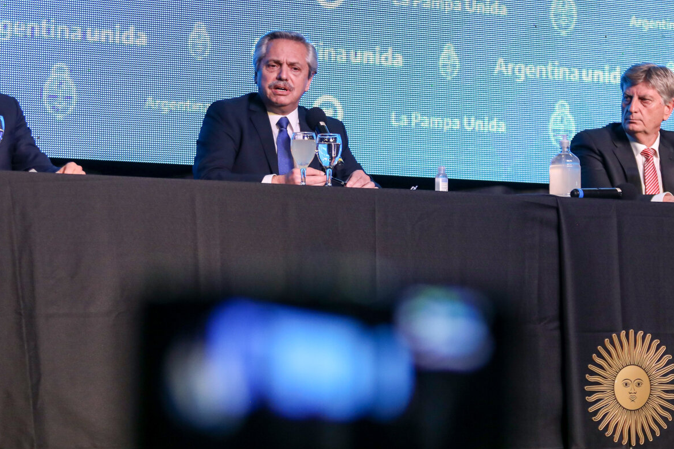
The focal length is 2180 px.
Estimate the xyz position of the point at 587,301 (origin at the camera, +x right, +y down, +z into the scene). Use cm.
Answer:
(60, 19, 525)

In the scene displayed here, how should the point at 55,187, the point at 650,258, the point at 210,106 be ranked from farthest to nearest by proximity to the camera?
the point at 210,106 → the point at 650,258 → the point at 55,187

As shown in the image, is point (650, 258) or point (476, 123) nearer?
point (650, 258)

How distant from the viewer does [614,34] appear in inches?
377

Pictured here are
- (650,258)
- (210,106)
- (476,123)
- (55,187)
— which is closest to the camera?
(55,187)

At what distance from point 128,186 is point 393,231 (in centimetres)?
70

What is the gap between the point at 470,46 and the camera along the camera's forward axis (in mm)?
9082

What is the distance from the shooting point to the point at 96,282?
4420 millimetres

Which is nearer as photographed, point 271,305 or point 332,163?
point 271,305

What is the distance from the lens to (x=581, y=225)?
5290mm

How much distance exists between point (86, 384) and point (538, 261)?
4.25 feet

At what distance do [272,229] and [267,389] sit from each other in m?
0.40

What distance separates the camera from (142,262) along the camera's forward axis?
14.8ft

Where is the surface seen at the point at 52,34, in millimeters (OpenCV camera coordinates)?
(-1011, -675, 7800)

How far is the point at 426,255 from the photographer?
4.97m

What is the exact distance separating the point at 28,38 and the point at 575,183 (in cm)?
224

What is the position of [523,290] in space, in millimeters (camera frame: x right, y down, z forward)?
(439, 156, 5135)

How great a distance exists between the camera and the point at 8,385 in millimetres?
4286

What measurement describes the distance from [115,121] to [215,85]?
48 cm

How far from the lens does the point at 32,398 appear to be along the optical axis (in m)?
4.31

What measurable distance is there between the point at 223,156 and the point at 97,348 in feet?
8.68

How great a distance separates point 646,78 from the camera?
770 centimetres

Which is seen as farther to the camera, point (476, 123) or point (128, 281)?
point (476, 123)
